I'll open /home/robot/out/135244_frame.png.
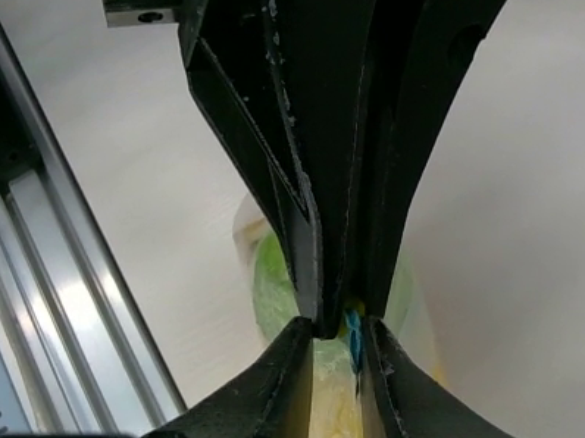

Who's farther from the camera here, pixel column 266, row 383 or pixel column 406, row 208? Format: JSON {"result": "pixel column 406, row 208"}
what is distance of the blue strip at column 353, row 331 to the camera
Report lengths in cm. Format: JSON {"result_cm": 14.4}
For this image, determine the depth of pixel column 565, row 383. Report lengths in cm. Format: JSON {"result_cm": 33.1}
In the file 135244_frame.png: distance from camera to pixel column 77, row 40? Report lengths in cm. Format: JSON {"result_cm": 48.4}
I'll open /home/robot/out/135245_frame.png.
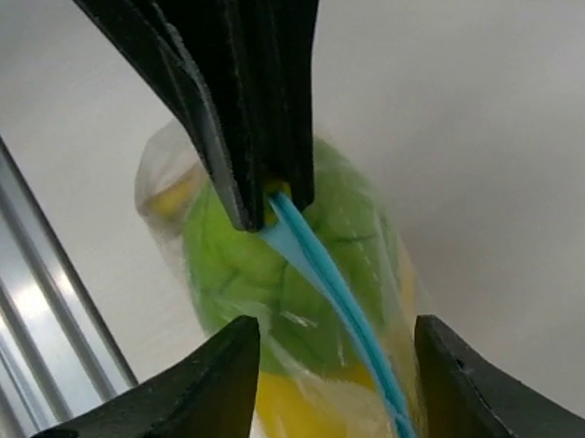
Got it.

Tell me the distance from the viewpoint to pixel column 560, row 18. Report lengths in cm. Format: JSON {"result_cm": 37.9}
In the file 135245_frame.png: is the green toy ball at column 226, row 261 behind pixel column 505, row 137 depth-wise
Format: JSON {"result": false}
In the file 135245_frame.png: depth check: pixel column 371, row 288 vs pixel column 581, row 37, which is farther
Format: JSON {"result": "pixel column 581, row 37"}
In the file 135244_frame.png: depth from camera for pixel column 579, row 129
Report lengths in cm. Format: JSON {"result_cm": 38.5}
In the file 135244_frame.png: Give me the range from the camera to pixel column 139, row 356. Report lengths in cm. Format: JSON {"result_cm": 38.5}
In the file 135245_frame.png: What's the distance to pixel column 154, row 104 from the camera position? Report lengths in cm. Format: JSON {"result_cm": 41.4}
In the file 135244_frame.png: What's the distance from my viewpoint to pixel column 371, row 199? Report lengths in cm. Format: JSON {"result_cm": 12.8}
